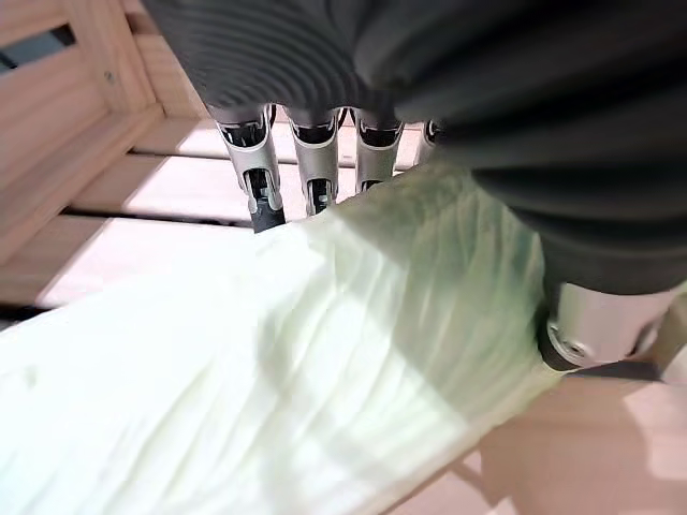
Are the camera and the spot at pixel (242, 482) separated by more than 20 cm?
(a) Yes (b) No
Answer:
b
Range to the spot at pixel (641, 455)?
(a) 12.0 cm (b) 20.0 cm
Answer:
a
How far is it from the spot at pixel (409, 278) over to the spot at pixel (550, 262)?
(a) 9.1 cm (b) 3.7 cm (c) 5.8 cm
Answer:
b
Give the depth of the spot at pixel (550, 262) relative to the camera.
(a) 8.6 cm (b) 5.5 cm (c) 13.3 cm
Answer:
a
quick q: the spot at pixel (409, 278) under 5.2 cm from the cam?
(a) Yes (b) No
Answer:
b
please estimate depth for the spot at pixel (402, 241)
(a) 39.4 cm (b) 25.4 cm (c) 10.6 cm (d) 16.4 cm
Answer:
c
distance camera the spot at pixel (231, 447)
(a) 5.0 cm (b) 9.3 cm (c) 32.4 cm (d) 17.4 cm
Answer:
b
